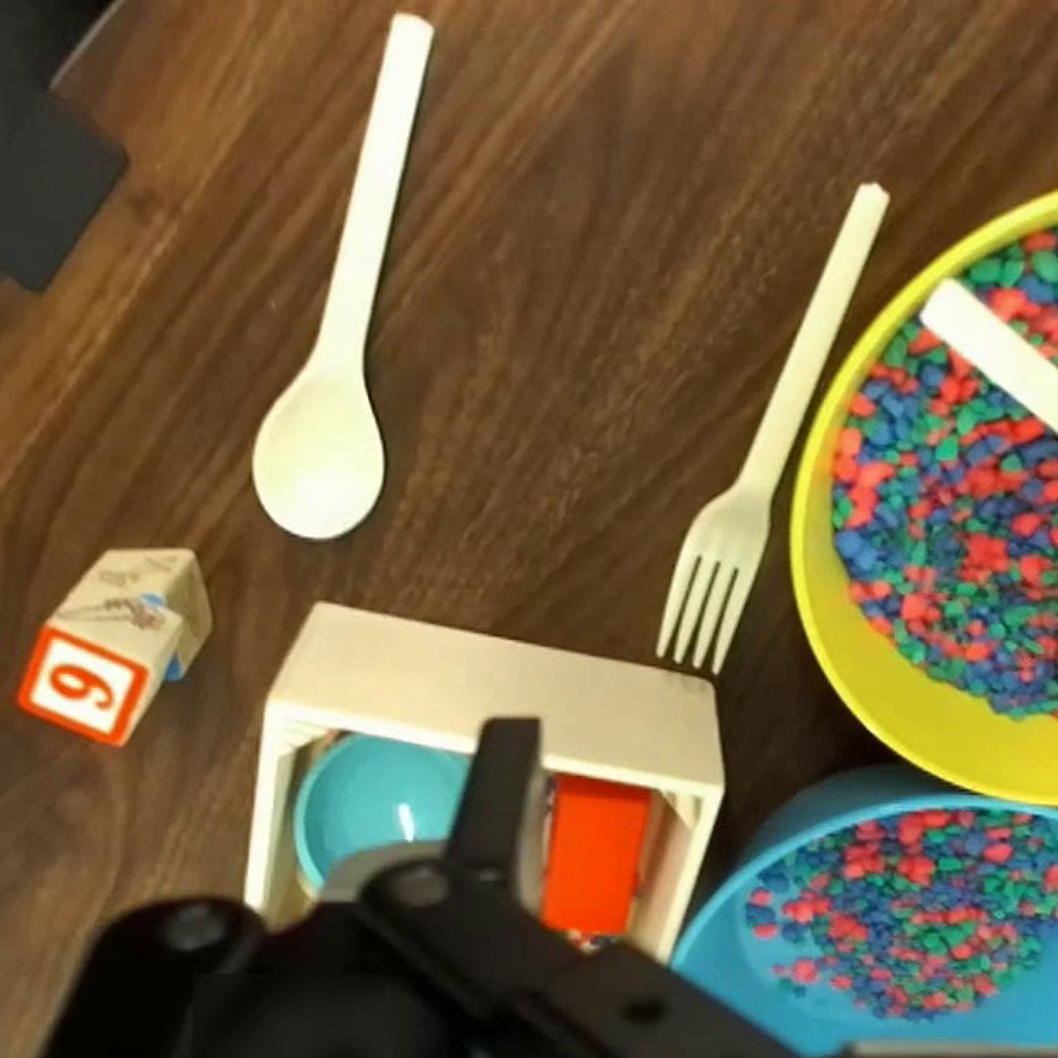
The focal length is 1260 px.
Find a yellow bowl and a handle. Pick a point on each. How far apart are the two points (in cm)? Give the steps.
Yellow bowl: at (1017, 759), depth ≈ 37.3 cm
Handle: at (864, 217), depth ≈ 34.8 cm
Offset in the image plane ≈ 16.0 cm
Depth offset = 37.3 - 34.8 = 2.5 cm
Total distance = √(offset in the image plane² + depth offset²) = √(16.0² + 2.5²) = 16.2 cm
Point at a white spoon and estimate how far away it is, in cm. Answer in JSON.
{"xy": [322, 453], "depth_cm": 37.4}
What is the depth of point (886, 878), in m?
0.449
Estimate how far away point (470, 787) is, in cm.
13.7
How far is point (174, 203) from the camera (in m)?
0.348
